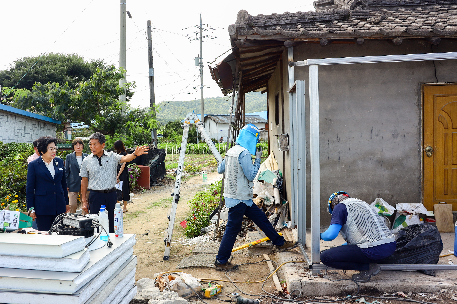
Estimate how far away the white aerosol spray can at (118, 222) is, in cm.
339.8
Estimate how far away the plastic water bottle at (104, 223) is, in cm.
318.6
